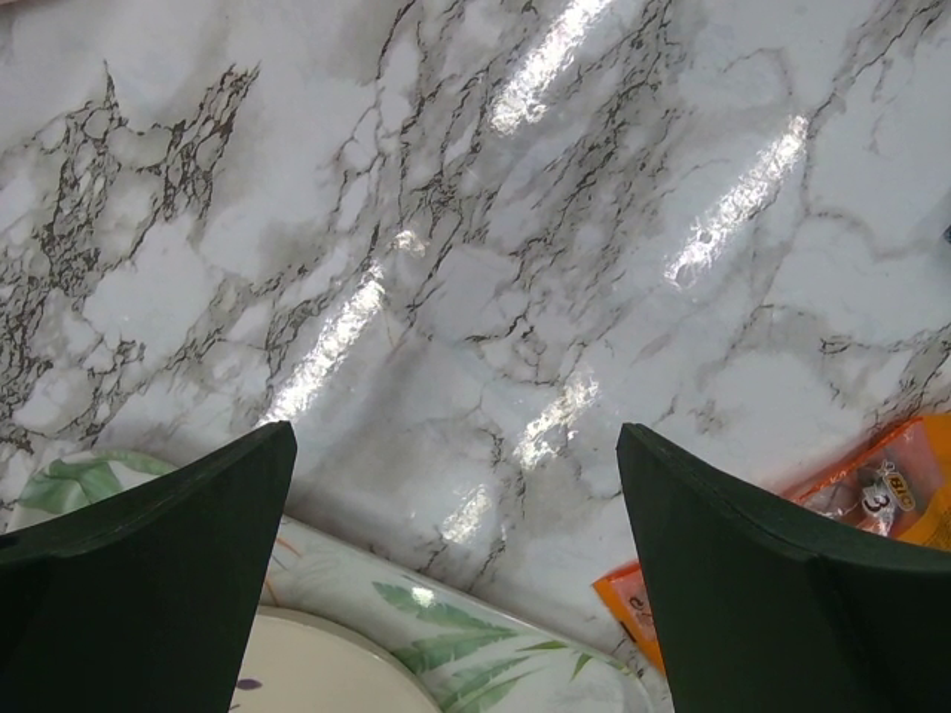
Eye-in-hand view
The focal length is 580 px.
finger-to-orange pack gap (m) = 0.21
